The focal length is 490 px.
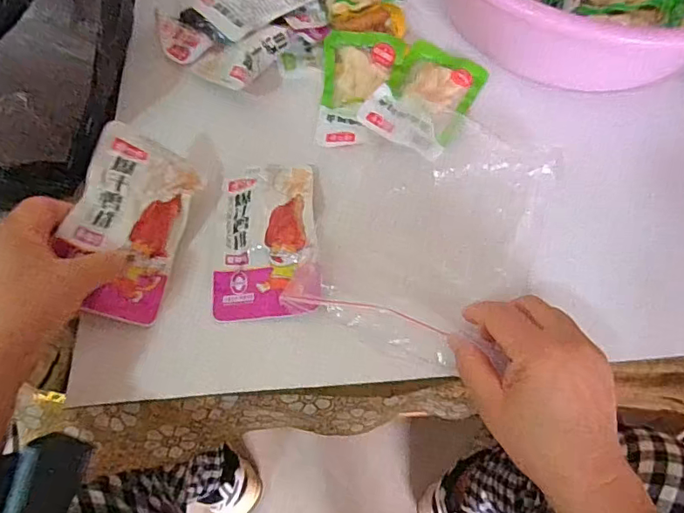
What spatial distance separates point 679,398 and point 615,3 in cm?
34.7

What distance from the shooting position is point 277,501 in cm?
77.6

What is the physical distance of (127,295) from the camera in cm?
35.4

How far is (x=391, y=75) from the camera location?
469 mm

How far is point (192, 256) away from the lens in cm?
37.6

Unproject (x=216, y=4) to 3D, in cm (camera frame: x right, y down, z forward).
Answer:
(-12.3, -24.7, 48.4)

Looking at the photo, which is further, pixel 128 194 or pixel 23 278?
pixel 128 194

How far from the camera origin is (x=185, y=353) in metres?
0.35

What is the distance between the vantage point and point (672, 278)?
39.6 cm

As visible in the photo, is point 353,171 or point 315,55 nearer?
point 353,171

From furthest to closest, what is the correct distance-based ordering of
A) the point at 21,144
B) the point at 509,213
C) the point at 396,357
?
the point at 21,144 > the point at 509,213 > the point at 396,357

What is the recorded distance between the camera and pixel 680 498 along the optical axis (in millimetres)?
365

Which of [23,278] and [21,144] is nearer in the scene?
[23,278]

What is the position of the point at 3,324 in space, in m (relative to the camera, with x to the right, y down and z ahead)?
(-0.186, 0.037, 0.272)

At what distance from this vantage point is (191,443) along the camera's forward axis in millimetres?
384

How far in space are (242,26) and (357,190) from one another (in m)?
0.21

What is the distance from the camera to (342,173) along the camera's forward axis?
0.42 m

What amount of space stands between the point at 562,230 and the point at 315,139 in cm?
22.5

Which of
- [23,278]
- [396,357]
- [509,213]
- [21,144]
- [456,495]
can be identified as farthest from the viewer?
[456,495]

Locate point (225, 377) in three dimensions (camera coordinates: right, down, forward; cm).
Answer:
(-8.1, 8.4, 34.1)

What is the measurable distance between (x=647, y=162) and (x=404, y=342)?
288mm

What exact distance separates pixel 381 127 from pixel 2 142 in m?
0.35

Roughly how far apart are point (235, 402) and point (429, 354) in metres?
0.15
